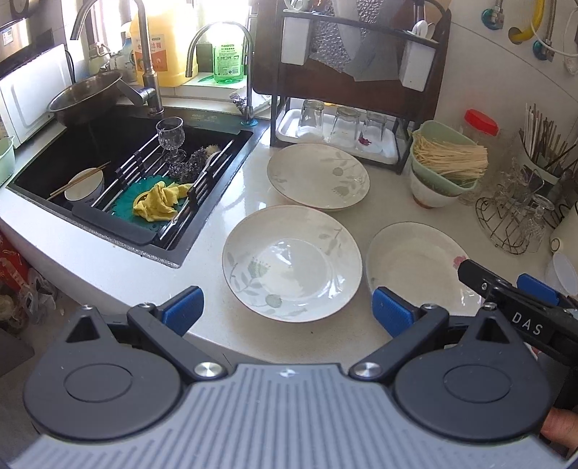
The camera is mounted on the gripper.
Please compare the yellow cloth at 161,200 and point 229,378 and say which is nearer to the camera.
Point 229,378

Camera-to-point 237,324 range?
12.6in

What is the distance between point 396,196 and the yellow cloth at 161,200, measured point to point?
18.5in

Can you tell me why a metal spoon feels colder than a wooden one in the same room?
Metal conducts heat away from your hand faster than wood does.

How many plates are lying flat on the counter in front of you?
Three plates

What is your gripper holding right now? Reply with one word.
Nothing

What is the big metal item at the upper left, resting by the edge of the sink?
A metal wok or pan

